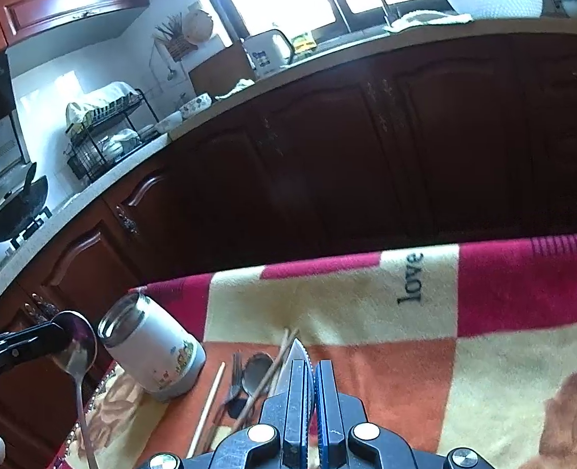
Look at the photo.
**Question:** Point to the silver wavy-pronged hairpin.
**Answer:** There isn't a silver wavy-pronged hairpin in this view.

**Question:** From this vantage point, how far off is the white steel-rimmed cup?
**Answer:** About 0.343 meters

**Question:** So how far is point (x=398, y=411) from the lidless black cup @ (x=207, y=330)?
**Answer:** The camera can't see the lidless black cup from here.

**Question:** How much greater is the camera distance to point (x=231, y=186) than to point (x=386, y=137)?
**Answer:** About 0.347 meters

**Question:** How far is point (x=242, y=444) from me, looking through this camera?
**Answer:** About 0.067 meters

